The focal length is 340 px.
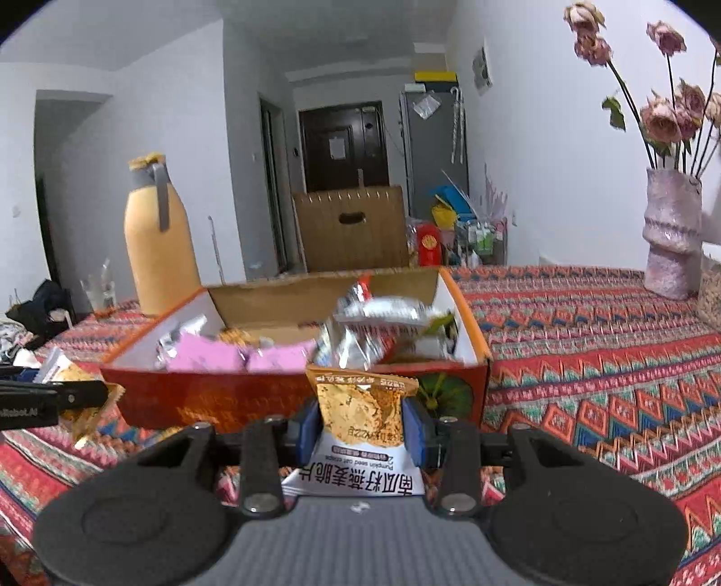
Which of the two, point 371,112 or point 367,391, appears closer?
point 367,391

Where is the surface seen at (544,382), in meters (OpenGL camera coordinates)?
(0.171, -0.053, -0.278)

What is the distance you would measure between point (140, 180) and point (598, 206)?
1.227 m

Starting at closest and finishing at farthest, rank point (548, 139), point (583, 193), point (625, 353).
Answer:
point (625, 353) < point (583, 193) < point (548, 139)

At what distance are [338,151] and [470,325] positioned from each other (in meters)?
4.726

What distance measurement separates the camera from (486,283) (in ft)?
1.772

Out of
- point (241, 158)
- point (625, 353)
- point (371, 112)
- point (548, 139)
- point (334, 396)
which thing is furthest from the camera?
point (371, 112)

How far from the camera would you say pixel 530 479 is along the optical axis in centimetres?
5.9

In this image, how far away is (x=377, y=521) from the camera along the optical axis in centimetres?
5.1

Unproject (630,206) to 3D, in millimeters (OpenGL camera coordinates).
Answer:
(739, 327, -659)

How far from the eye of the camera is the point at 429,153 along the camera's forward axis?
8.635ft

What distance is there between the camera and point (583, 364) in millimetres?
292

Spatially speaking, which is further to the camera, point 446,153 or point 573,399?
point 446,153

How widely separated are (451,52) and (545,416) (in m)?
3.473

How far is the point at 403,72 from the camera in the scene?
11.612 ft

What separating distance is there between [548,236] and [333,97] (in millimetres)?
3992

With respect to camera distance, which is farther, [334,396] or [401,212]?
[401,212]

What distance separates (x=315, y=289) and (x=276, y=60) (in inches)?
171.99

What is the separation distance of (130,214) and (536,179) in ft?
5.072

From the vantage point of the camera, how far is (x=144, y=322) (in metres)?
0.533

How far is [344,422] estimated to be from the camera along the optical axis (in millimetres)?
126

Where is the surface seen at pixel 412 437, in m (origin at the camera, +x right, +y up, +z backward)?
(0.017, -0.038, -0.108)

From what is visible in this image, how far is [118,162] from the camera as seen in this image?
91.79 inches
